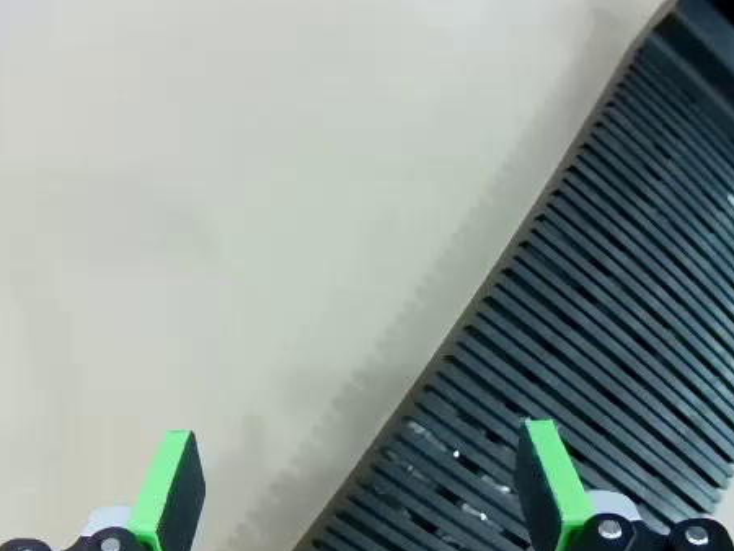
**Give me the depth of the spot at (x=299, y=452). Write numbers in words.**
two hundred forty-nine millimetres

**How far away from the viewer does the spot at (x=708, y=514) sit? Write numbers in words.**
two hundred fifty-eight millimetres

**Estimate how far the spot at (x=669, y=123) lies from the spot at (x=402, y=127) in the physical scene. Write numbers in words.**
one hundred forty-eight millimetres

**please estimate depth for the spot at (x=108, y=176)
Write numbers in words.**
two hundred fifty-two millimetres

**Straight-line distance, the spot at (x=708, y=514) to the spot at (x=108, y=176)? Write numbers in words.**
three hundred forty-six millimetres

